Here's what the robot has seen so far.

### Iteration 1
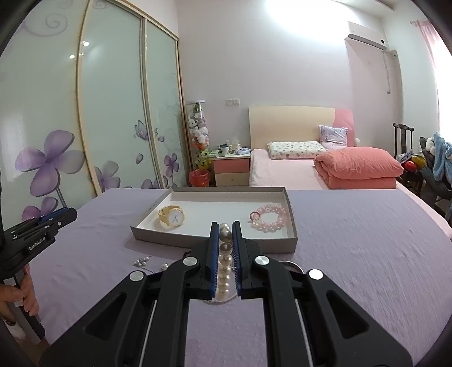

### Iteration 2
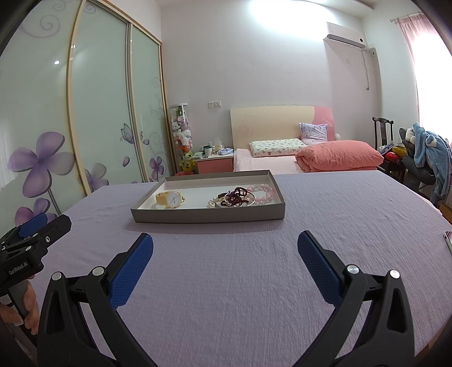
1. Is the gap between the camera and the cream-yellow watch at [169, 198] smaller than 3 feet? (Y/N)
Y
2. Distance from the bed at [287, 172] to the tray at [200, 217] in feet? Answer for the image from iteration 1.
4.0 feet
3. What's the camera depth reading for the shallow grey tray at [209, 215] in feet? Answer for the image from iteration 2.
1.1 feet
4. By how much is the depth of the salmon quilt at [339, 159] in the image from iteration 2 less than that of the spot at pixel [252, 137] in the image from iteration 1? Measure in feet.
3.6 feet
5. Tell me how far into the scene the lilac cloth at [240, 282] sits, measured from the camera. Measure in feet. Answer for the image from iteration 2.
0.7 feet
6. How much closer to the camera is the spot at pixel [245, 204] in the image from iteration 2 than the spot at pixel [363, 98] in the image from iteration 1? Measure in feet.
4.3 feet
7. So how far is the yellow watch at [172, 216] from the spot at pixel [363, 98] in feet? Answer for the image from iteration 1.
9.2 feet
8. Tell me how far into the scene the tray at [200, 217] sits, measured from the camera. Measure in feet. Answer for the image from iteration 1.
1.3 feet
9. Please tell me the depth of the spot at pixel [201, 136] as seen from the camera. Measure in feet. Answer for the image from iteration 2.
7.7 feet
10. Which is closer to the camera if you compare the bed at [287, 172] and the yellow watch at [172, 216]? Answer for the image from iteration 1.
The yellow watch
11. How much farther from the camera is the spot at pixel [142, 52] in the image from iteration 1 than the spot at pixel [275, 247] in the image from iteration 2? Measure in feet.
3.1 feet
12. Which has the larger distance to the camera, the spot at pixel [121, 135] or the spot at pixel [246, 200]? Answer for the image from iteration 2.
The spot at pixel [121, 135]
